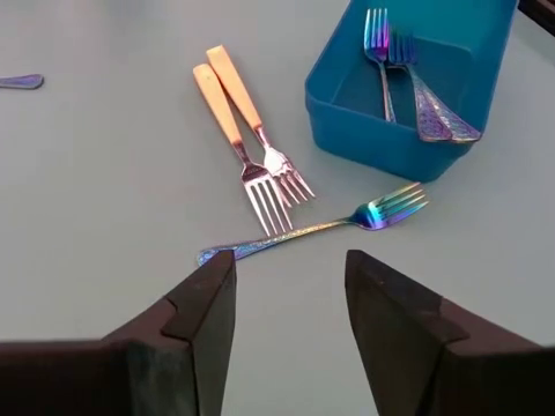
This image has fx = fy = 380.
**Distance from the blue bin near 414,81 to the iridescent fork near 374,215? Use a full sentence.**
The iridescent fork near 374,215 and the blue bin near 414,81 sit about 112 millimetres from each other.

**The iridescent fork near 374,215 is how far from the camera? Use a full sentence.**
The iridescent fork near 374,215 lies at roughly 296 millimetres from the camera.

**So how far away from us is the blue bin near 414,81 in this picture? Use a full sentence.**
Along the camera's viewing axis, the blue bin near 414,81 is 303 millimetres out.

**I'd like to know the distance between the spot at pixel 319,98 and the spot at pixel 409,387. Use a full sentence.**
From the spot at pixel 319,98 to the spot at pixel 409,387 it is 274 millimetres.

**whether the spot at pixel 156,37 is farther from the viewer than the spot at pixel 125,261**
Yes.

